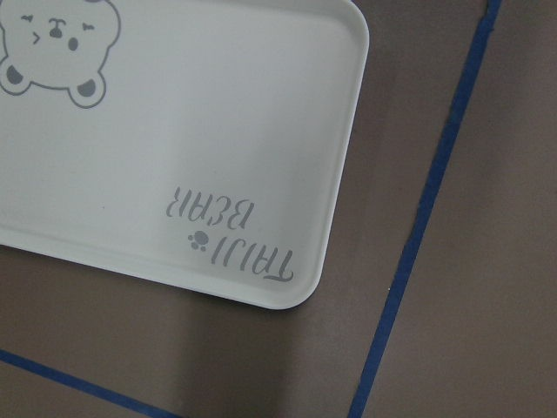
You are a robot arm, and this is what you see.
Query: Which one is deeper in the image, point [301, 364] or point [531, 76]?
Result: Point [301, 364].
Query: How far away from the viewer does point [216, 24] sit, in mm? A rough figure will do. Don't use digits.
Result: Two hundred eighty-nine millimetres.
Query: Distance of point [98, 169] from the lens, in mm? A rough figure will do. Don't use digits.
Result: Three hundred twelve millimetres.
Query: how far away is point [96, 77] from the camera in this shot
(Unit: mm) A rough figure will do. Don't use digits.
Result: Three hundred five millimetres.
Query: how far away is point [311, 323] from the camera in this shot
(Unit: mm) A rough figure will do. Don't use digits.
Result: Three hundred one millimetres.
